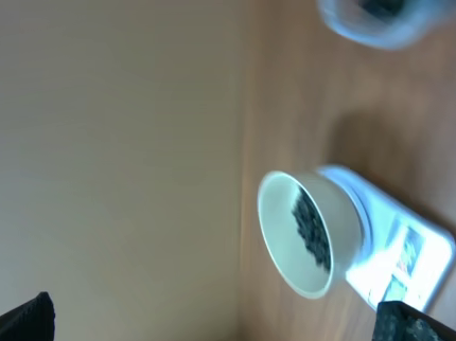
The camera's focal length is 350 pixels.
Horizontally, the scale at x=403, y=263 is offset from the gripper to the right.
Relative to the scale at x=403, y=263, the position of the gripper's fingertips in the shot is lower.
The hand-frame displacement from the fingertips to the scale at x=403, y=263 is 21.1 cm right, 16.9 cm down and 25.3 cm forward.
